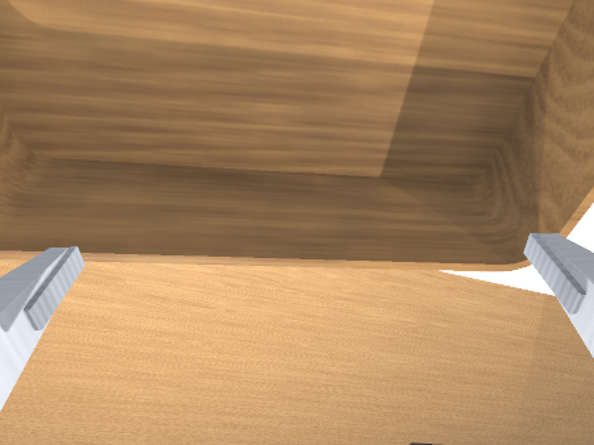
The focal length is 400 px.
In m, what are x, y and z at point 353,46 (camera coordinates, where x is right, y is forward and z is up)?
(0.031, 0.212, 0.097)

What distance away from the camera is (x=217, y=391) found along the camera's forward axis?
192.7cm

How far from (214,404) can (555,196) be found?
208.2cm

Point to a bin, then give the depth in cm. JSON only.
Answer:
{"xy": [285, 58], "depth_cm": 21.5}

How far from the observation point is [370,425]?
2.337 m

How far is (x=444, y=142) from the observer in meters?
0.260

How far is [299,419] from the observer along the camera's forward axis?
2.208 meters

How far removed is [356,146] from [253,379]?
5.882 ft

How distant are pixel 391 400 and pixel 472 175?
6.894 ft

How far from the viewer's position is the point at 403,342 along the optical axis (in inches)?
68.01

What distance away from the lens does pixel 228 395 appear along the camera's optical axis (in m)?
1.962

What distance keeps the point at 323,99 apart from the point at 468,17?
8.9 cm

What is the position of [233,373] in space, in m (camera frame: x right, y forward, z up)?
(-0.274, 1.816, -0.651)

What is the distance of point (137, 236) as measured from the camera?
214 mm

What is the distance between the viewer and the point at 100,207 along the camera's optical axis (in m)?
0.226
